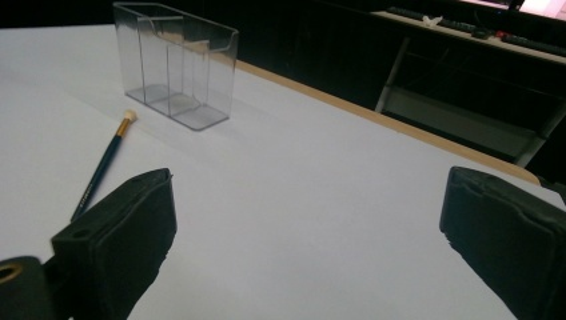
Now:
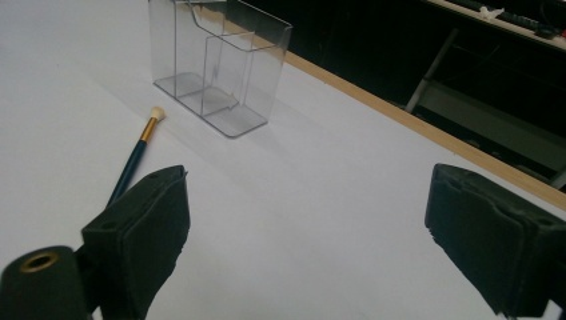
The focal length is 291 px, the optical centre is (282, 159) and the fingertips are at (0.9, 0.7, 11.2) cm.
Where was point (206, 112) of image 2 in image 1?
[173, 113]
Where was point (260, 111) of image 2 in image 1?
[221, 108]
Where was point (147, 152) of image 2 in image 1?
[122, 145]
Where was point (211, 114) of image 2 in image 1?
[178, 114]
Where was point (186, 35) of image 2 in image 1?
[150, 51]
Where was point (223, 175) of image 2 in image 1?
[191, 158]
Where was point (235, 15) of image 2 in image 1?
[192, 29]
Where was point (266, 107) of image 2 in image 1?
[226, 104]
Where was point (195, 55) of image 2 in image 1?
[160, 67]
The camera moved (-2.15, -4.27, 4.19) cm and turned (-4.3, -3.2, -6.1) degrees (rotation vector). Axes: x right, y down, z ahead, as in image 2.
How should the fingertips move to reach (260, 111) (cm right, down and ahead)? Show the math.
Match in image 1: (221, 108)
Lens distortion: small
Corrected for the turn = (221, 108) rotated by (4.3, 3.2, 6.1) degrees = (244, 80)
Shift in y = 80 − 111 = -31 px
Pixels from centre = 80 − 159 = -79 px
Depth = (focal length × move down − pixels from centre × move ahead) ÷ shift = (291 × (-4.27) − (-79) × 4.19) ÷ (-31) = (-1242.57 − (-331.01)) ÷ (-31) = -911.56 ÷ (-31) = 29.4 cm
Right of the camera = (x − centre x) × depth ÷ focal length = (260 − 282) × 29.4 ÷ 291 = -2.2 cm
Down from the camera = (y − centre y) × depth ÷ focal length = (111 − 159) × 29.4 ÷ 291 = -4.8 cm
From the fingertips = (right, down, depth) − fingertips = (-2.2, -4.8, 29.4) − (0.9, 0.7, 11.2) = (-3.1, -5.5, 18.2) cm
Between the fingers? no
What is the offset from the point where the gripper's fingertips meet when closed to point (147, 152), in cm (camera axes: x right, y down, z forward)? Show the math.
Match in image 1: (122, 145)
Lens distortion: small
Corrected for the turn = (122, 145) rotated by (4.3, 3.2, 6.1) degrees = (145, 108)
Shift in y = 108 − 152 = -44 px
Pixels from centre = 108 − 159 = -51 px
Depth = (focal length × move down − pixels from centre × move ahead) ÷ shift = (291 × (-4.27) − (-51) × 4.19) ÷ (-44) = (-1242.57 − (-213.69)) ÷ (-44) = -1028.88 ÷ (-44) = 23.4 cm
Right of the camera = (x − centre x) × depth ÷ focal length = (147 − 282) × 23.4 ÷ 291 = -10.9 cm
Down from the camera = (y − centre y) × depth ÷ focal length = (152 − 159) × 23.4 ÷ 291 = -0.6 cm
From the fingertips = (right, down, depth) − fingertips = (-10.9, -0.6, 23.4) − (0.9, 0.7, 11.2) = (-11.8, -1.3, 12.2) cm
Between the fingers? no
